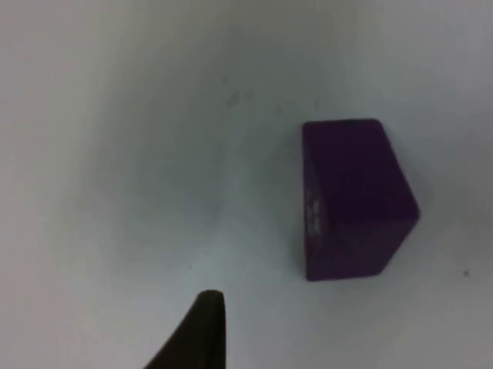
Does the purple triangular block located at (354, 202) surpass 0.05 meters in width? no
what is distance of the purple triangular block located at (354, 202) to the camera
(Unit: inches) 6
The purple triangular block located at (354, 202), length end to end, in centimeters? 6
